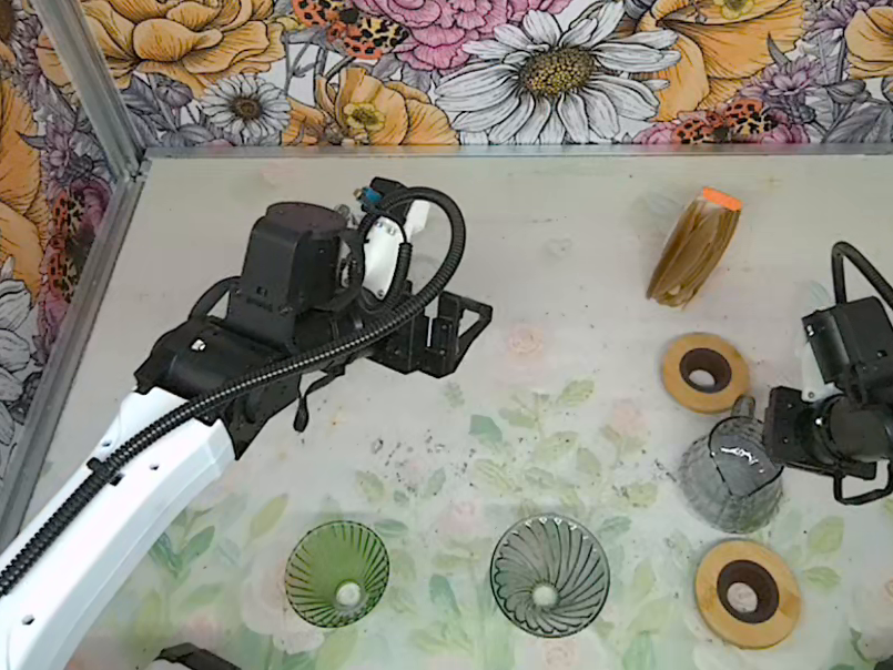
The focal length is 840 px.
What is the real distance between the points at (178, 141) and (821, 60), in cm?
95.2
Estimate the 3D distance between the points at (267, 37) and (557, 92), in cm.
40.9
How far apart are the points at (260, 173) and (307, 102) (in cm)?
12.6
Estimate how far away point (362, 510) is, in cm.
89.9
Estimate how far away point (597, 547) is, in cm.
79.1
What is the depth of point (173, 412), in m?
0.480
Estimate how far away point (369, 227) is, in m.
0.653
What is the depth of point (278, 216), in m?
0.582
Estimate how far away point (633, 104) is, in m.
1.241
